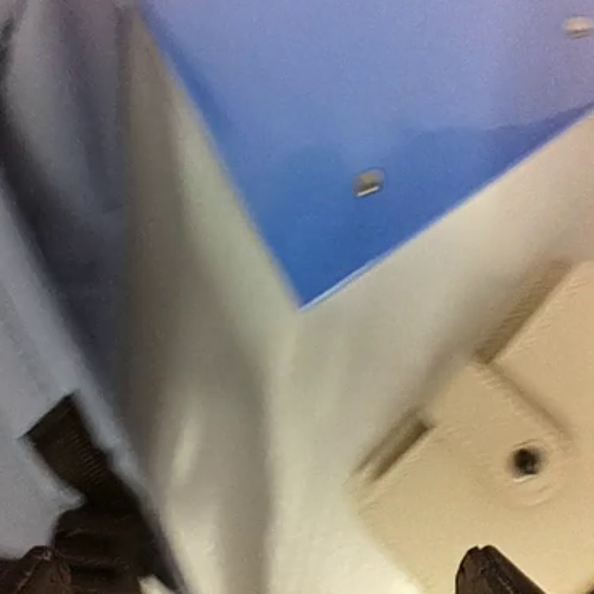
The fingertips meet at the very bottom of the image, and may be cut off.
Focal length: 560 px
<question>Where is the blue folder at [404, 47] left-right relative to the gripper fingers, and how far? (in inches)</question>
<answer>right 1.7</answer>
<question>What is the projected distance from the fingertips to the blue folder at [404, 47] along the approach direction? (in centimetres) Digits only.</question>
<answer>13.4</answer>
